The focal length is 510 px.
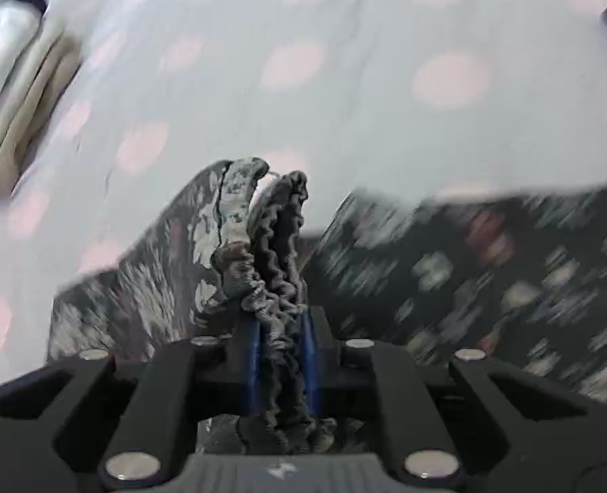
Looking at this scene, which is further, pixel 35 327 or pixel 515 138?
pixel 35 327

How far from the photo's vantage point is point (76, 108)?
632 mm

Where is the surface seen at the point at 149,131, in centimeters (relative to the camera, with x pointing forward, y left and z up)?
(53.7, 17.3, 12.7)

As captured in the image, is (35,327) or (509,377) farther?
(35,327)

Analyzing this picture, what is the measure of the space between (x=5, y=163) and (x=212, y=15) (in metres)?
0.337

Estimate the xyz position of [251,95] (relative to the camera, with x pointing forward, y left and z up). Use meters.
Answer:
(0.501, 0.053, 0.155)

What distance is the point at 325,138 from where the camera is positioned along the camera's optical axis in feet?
1.436

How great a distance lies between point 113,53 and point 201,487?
74.3cm

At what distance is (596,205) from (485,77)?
176mm

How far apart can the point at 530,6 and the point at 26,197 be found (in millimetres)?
626

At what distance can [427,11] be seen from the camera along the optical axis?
47.1cm

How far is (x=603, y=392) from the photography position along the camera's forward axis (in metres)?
0.234

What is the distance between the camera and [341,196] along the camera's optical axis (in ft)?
1.321

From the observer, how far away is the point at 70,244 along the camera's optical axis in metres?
0.498

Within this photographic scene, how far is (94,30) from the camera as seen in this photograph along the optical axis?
2.455 ft

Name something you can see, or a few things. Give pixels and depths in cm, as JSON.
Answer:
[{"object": "garment", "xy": [565, 284], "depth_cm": 27.4}]

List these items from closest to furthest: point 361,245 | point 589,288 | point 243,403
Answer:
point 243,403 → point 589,288 → point 361,245

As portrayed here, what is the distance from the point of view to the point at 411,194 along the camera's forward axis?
1.245ft
